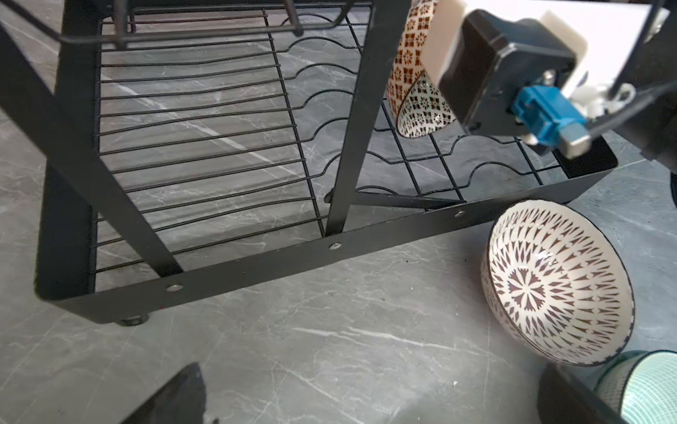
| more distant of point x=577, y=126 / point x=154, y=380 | point x=154, y=380 |
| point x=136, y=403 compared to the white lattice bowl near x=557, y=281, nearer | point x=136, y=403 |
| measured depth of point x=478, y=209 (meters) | 0.25 |
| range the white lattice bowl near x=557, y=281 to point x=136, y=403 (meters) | 0.32 |
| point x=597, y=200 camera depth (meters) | 0.34 |
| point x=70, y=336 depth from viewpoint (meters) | 0.25 |
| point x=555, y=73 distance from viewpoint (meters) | 0.11 |
